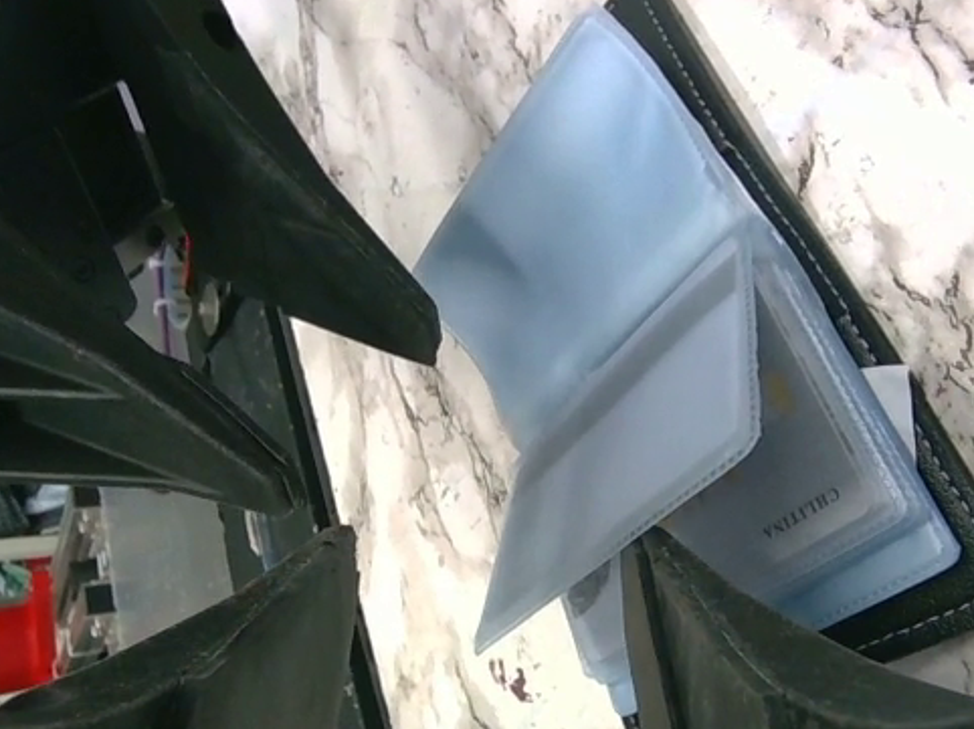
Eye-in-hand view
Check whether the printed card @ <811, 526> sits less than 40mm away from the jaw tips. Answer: Nope
